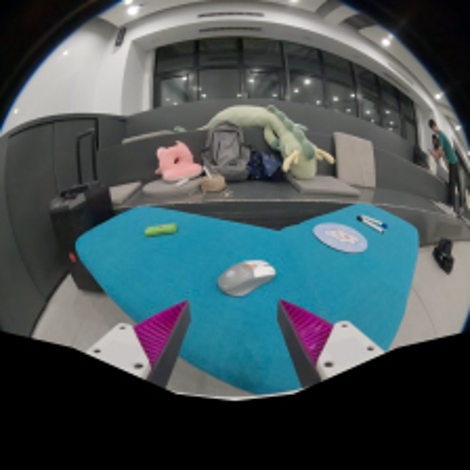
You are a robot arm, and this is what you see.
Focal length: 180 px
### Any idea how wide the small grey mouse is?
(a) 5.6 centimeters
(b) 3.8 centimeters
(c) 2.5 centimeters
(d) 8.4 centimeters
(a) 5.6 centimeters

